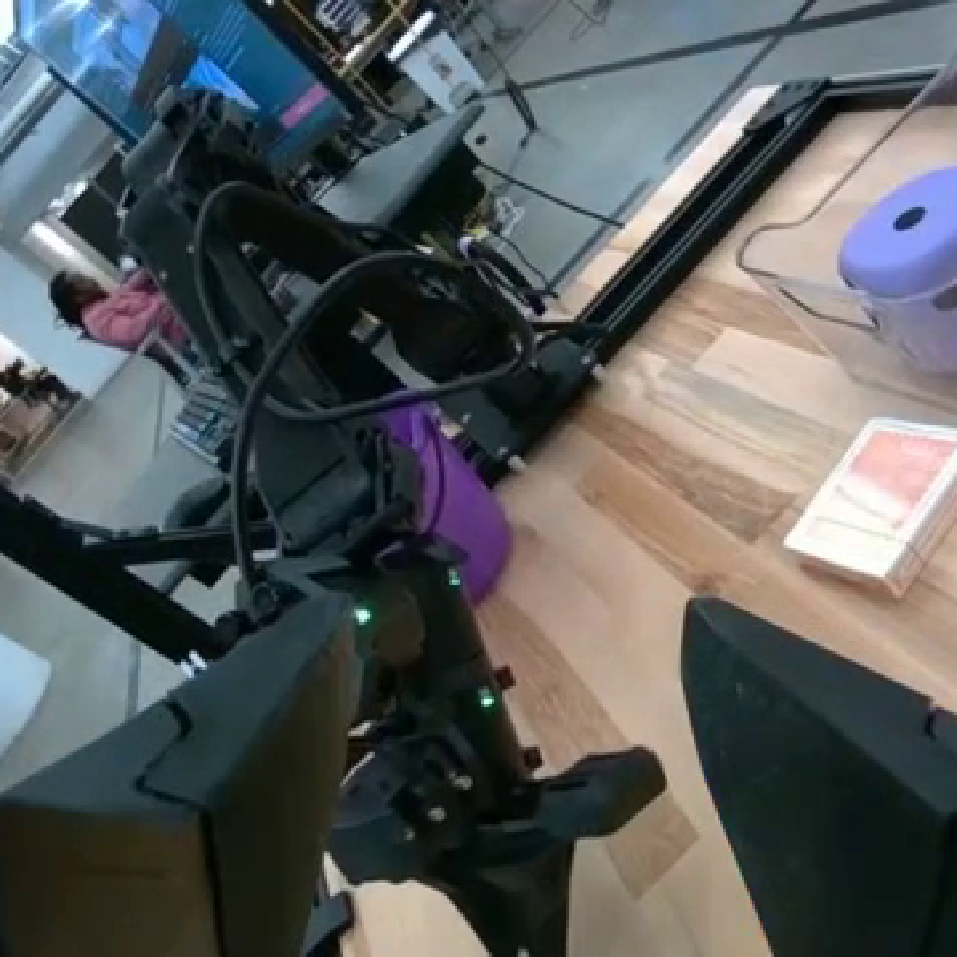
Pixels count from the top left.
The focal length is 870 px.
Operator: When the gripper slides sideways to push the flat pink-white card pack, which side of the gripper leads, right or left, from the camera's view?
A: left
B: right
Robot: B: right
Operator: Pulling the purple dotted die at [950, 261] toward the side edge of the photo it's closest to: right or left?
A: left
B: right
Robot: B: right
Operator: To grab the flat pink-white card pack, should the gripper head left or right in the camera's view?
A: left
B: right
Robot: B: right
